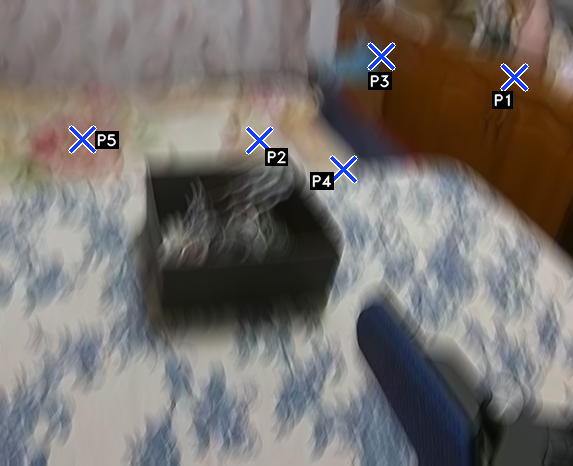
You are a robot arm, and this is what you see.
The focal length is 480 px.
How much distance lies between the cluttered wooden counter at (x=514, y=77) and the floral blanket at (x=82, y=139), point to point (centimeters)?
138.2
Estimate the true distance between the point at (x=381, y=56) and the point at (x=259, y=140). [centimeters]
107.8
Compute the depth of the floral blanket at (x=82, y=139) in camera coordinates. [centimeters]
114.4
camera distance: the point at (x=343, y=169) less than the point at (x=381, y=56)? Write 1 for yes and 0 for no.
1
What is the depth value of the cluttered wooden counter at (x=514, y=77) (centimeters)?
142.2
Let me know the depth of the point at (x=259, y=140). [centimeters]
127.0
